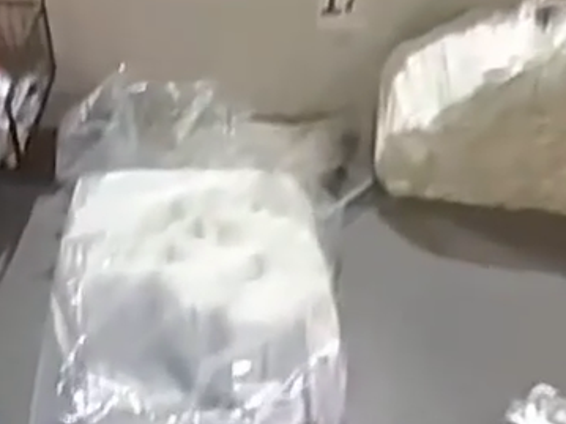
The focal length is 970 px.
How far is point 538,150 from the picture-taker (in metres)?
0.88

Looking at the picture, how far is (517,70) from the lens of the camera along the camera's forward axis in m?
0.85

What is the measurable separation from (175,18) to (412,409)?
42.0 centimetres

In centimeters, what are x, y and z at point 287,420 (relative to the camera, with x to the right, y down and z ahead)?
(0.0, 13.9, 66.8)

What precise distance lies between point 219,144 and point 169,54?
122 millimetres

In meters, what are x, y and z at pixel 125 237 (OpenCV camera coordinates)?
(-0.120, 0.019, 0.728)

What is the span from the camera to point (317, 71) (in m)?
0.94

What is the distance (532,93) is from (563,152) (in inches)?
2.53

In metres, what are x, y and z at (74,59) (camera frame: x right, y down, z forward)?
(-0.206, -0.151, 0.937)

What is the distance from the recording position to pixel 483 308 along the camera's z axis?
831 mm

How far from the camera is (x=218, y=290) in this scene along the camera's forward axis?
68.8 cm

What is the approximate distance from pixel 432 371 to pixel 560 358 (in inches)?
3.81

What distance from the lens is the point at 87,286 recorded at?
0.70 meters

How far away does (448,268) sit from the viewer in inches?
34.17

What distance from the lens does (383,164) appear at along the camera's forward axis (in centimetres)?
90.9

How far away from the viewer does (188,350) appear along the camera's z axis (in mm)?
704

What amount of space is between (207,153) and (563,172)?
307 mm
